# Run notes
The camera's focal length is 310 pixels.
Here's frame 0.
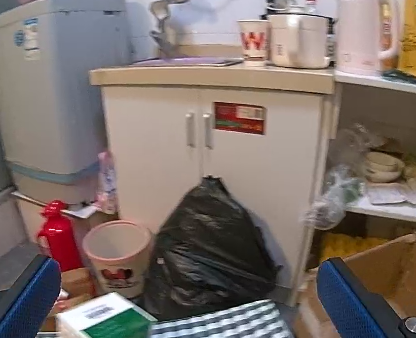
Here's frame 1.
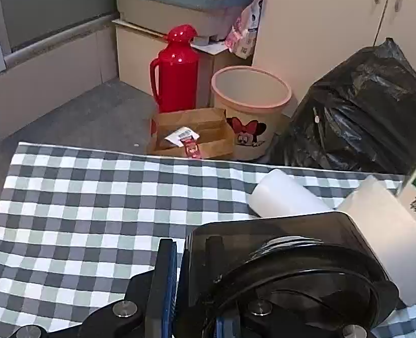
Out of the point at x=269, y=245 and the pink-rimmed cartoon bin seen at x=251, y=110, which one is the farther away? The pink-rimmed cartoon bin seen at x=251, y=110
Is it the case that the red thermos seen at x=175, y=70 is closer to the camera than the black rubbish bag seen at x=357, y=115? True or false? False
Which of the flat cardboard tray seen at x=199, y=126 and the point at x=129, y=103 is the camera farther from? The point at x=129, y=103
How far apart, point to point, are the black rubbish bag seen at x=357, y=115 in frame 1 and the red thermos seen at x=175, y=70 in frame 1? 50.0 cm
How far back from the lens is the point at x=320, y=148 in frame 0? 77.8 cm
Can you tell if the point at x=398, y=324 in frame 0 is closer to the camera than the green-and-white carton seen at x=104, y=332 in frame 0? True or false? True
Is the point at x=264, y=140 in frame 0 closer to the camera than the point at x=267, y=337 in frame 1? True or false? False
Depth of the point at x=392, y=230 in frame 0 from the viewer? 111.3 cm
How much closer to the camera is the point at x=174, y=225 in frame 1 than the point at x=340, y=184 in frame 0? 61.7 cm
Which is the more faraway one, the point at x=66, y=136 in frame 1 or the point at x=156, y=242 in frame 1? The point at x=66, y=136 in frame 1
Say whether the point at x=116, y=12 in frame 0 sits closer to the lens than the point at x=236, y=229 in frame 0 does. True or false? False
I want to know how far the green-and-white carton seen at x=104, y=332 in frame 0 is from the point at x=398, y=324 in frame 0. 30.9 cm
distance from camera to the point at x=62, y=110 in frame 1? 109.2 cm
